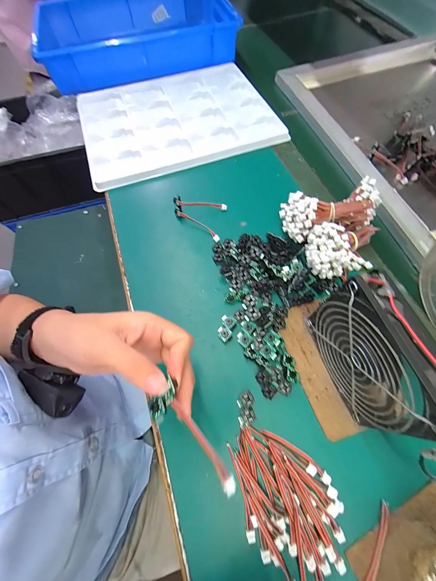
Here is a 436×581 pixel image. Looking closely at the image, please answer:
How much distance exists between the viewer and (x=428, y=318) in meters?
0.290

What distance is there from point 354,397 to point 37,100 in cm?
131.5

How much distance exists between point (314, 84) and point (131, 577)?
959 mm

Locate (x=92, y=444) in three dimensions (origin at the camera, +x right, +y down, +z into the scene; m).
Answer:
(-0.146, 0.180, 0.272)

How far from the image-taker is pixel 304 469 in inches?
8.91

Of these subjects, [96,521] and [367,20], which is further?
[367,20]

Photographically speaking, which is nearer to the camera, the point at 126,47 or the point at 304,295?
the point at 304,295

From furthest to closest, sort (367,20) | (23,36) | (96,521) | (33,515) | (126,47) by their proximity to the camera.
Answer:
(23,36), (367,20), (126,47), (96,521), (33,515)

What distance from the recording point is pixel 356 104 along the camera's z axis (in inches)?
18.66

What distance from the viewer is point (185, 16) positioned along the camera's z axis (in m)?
0.684

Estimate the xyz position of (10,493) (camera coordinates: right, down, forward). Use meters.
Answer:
(-0.161, 0.158, 0.181)

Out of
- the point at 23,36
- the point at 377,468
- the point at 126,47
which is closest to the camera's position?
the point at 377,468

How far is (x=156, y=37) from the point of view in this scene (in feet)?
1.549

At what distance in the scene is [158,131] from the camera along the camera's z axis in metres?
0.458

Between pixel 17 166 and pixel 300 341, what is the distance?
1.105 metres

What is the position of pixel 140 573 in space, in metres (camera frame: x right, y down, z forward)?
(-0.113, 0.409, 0.336)

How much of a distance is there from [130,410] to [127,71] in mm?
675

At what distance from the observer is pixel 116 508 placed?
32.3 cm

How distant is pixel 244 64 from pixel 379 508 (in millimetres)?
1139

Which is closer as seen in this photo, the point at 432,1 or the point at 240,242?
the point at 240,242

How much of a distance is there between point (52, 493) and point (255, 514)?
0.187m

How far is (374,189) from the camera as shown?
0.317 meters

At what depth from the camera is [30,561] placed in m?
0.183
